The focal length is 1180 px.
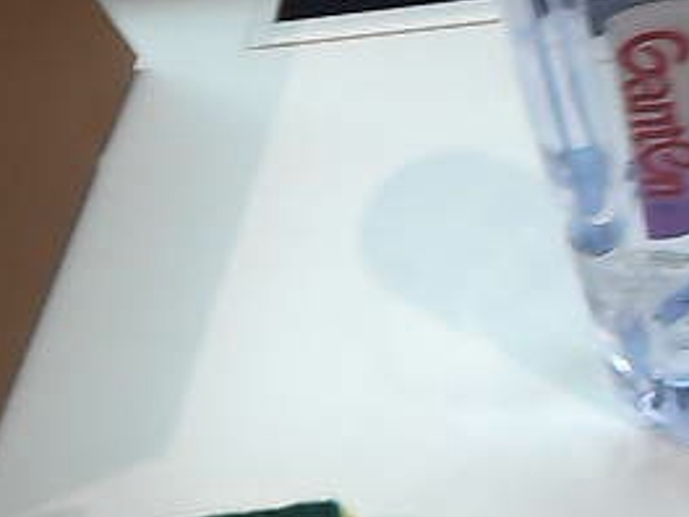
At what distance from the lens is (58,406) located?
461 mm

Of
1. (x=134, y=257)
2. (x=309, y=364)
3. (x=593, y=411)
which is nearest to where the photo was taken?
(x=593, y=411)

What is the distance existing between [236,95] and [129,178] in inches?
2.38

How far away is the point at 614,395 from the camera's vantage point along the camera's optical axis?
0.392 metres

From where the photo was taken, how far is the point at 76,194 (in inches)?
20.07

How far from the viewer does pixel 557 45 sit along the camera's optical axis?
0.233 metres

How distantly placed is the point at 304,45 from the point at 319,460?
0.202m

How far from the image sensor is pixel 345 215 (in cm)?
46.7

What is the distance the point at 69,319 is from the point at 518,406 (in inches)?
7.58

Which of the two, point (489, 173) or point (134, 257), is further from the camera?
point (134, 257)

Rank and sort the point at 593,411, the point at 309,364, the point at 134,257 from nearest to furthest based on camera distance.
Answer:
the point at 593,411
the point at 309,364
the point at 134,257

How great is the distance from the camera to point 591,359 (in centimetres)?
40.1

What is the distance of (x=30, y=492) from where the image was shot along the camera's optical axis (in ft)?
1.456

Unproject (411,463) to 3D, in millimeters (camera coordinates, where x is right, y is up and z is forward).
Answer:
(22, -69, 401)

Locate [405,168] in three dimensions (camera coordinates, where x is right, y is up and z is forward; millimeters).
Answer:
(24, 36, 472)

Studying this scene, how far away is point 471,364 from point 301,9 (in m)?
0.208

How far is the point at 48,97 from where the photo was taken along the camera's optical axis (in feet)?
1.600

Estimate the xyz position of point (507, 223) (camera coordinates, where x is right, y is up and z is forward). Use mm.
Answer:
(60, 13, 441)

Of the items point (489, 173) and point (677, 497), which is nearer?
point (677, 497)

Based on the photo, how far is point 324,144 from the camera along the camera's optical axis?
0.491 meters

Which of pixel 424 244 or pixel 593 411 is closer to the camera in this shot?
pixel 593 411

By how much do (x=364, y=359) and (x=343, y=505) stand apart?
0.181 feet

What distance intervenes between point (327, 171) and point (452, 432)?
13.2 cm
